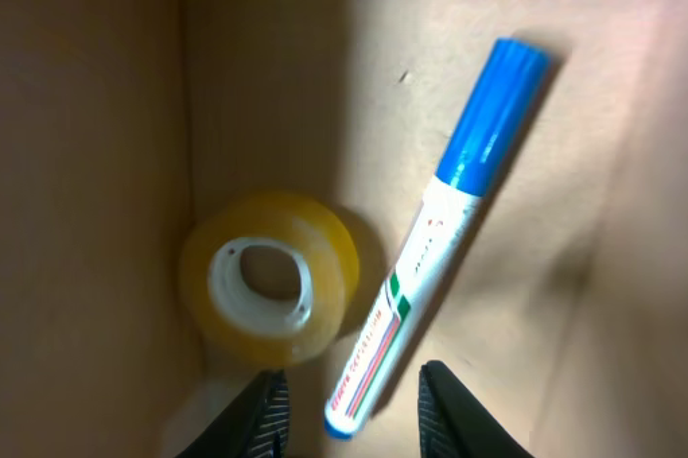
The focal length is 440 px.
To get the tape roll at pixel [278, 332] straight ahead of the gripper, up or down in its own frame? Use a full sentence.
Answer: For pointing at the tape roll at pixel [278, 332], the required vertical shift in gripper coordinates is down.
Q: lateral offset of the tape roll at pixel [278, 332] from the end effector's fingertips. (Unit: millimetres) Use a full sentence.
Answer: The lateral shift required before the jaws line up with the tape roll at pixel [278, 332] is 26 millimetres to the left.
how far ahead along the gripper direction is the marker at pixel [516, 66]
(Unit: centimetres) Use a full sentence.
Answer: The along-axis distance from the fingertips to the marker at pixel [516, 66] works out to 4.4 centimetres.
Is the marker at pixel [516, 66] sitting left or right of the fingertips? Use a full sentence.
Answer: Aligning the TCP with the marker at pixel [516, 66] requires a shift to the right.
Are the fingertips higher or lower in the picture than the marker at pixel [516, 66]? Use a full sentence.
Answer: In the picture, the fingertips appear lower than the marker at pixel [516, 66].
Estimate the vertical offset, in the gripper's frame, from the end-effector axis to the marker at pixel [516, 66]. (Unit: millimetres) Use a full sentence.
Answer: For the arm to point straight at the marker at pixel [516, 66], its up/down shift in the gripper frame is 66 millimetres up.
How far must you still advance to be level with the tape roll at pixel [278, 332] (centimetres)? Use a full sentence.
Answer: Only counting the approach direction, the tape roll at pixel [278, 332] is forward of the fingertip plane by 5.3 centimetres.
